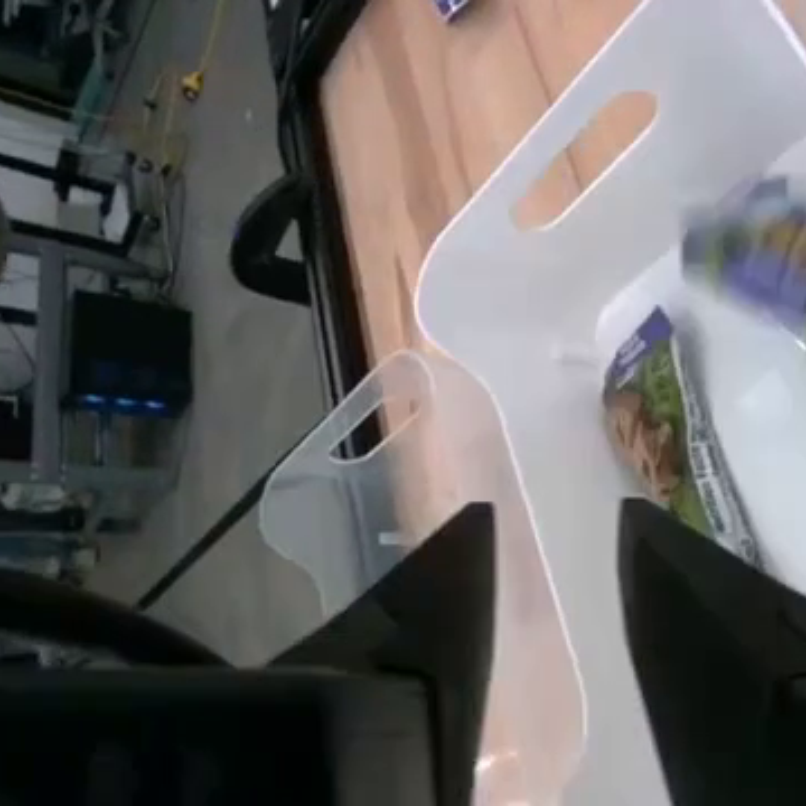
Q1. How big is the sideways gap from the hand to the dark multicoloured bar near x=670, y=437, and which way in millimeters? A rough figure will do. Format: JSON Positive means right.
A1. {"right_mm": 46}

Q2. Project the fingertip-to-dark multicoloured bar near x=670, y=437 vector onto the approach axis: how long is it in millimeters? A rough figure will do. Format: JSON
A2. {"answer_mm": 123}

